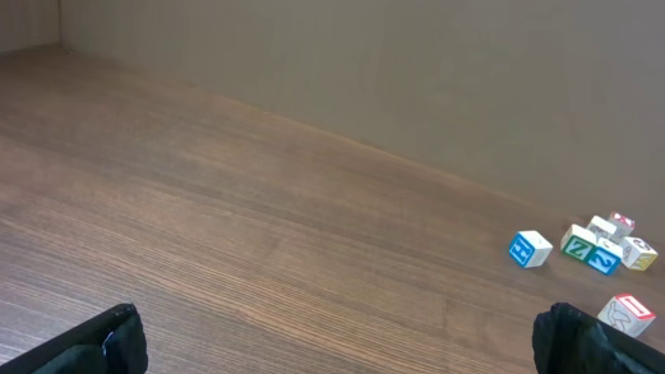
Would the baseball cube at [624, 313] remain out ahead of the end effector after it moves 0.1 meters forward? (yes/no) Yes
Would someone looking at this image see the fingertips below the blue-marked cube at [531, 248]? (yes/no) Yes
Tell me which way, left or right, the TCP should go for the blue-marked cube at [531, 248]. right
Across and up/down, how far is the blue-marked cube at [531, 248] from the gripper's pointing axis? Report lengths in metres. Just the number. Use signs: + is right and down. 0.206, 0.199
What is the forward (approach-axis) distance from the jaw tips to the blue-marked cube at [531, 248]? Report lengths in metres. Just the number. 0.309
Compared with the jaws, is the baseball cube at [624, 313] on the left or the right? right
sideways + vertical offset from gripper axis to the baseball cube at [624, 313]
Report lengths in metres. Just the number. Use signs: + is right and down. 0.273, 0.222
